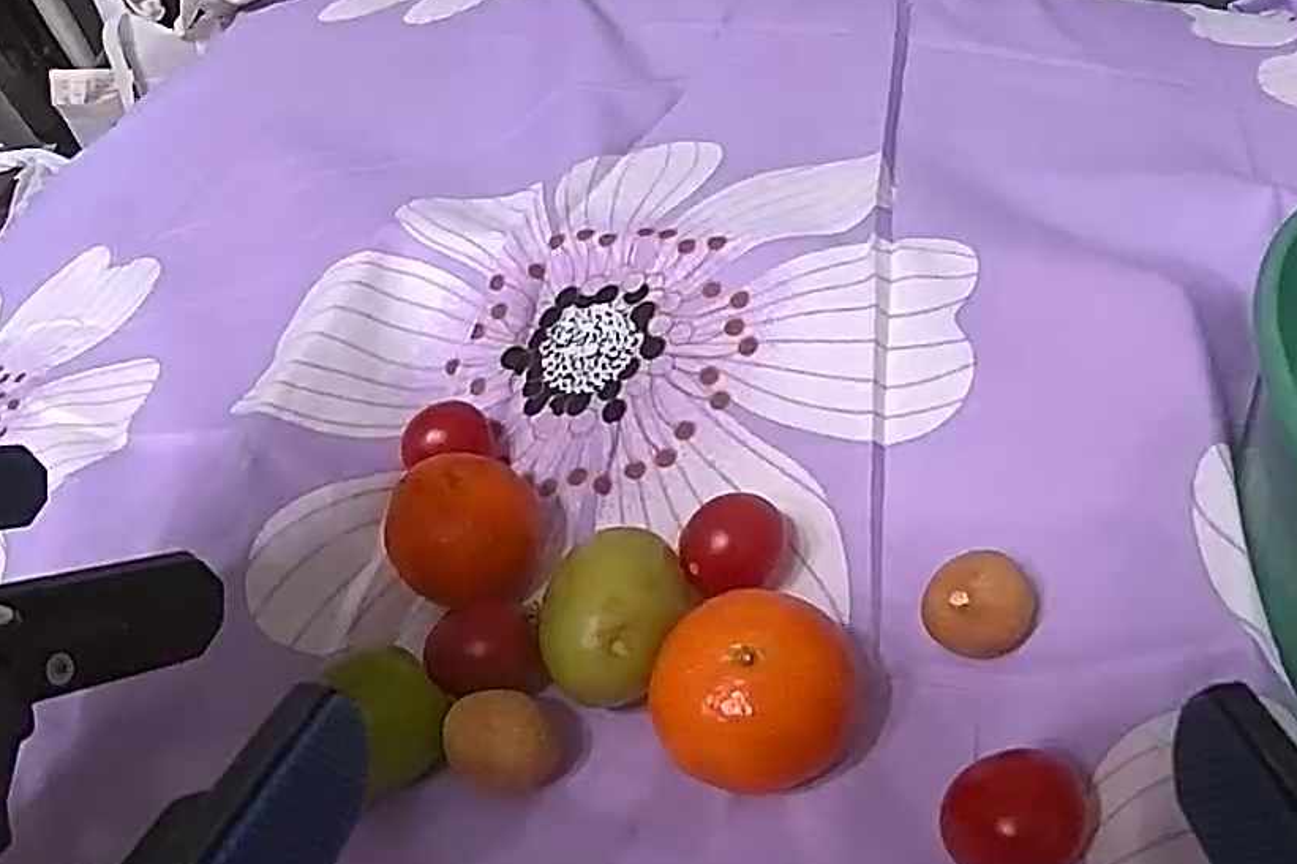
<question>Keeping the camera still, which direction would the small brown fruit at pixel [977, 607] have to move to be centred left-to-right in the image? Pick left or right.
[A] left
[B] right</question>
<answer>[A] left</answer>
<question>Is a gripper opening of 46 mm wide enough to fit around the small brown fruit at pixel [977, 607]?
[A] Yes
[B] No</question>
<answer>[A] Yes</answer>
